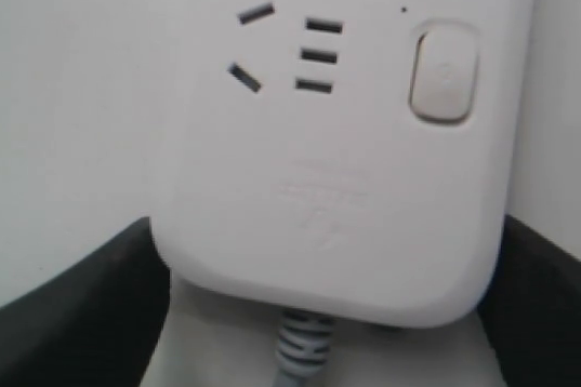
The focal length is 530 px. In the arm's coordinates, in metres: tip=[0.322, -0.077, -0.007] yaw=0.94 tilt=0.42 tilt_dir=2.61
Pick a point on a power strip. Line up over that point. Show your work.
Power strip: pixel (333, 170)
Where the gripper would land: (328, 275)
Gap right in the image ≈ 0.001 m
Gap up in the image ≈ 0.023 m
Image right, in the arm's axes = (cos(yaw), sin(yaw)) = (cos(0.94), sin(0.94)) = (0.590, 0.808)
Image up, in the arm's axes = (-sin(yaw), cos(yaw)) = (-0.808, 0.590)
Move = gap right × image right + gap up × image up = 0.001 × (0.590, 0.808) + 0.023 × (-0.808, 0.590) = (-0.018, 0.014) m
New position = tip + move = (0.322, -0.077) + (-0.018, 0.014) = (0.304, -0.063) m
Distance to move = √((-0.018)² + 0.014²) = 0.023 m
Already lined up (within 0.02 m)? 0.023 ≥ 0.02, so no
